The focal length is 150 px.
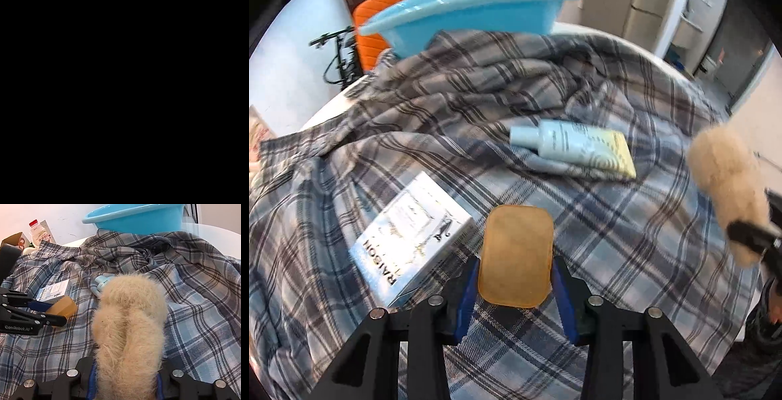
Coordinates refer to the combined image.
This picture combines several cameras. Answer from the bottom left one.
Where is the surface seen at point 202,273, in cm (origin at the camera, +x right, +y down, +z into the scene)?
(13.7, -4.9, 21.8)

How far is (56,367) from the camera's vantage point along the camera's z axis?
17.4cm

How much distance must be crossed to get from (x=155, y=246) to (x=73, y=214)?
1310 mm

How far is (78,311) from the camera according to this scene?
0.786 ft

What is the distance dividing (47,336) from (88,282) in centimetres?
12.2

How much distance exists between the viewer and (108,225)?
0.266 metres

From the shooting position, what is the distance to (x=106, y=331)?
0.344 feet

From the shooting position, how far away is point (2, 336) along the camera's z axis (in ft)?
0.869

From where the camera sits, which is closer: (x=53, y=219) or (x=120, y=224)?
(x=120, y=224)

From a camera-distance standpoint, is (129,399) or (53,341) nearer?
(129,399)

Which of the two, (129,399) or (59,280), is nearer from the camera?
(129,399)

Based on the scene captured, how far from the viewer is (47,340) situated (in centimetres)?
21.7

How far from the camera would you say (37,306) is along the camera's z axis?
8.97 inches

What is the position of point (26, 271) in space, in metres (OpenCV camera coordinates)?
(-0.301, -0.102, 0.398)

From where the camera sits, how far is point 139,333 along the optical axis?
3.64 inches

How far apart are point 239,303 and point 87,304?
0.742ft

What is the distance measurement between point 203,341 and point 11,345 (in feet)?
1.068
